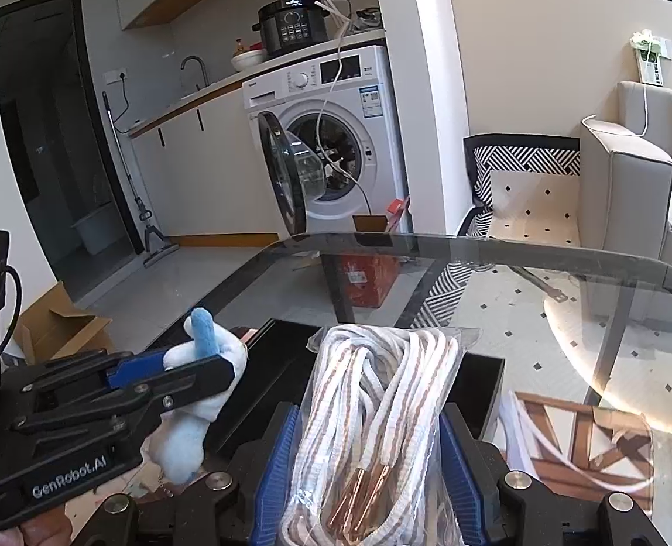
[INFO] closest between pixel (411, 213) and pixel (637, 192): Pixel (637, 192)
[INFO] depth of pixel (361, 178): 1256 mm
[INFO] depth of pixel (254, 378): 253 mm
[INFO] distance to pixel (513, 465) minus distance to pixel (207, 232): -1866 mm
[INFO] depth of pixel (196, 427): 165 mm
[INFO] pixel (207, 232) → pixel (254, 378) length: 1963 mm
